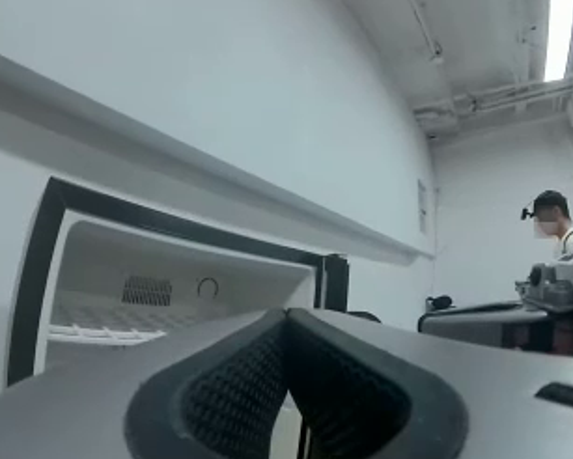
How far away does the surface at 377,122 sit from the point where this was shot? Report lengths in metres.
I'd estimate 1.94 m.
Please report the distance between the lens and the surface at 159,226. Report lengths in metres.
0.27 m from the camera.
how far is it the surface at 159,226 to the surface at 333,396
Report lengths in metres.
I'd say 0.24 m.
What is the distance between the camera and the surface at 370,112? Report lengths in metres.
That's 1.85 m.
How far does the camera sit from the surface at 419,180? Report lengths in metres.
Roughly 2.73 m from the viewpoint.
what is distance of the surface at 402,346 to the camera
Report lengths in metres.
Around 0.08 m.
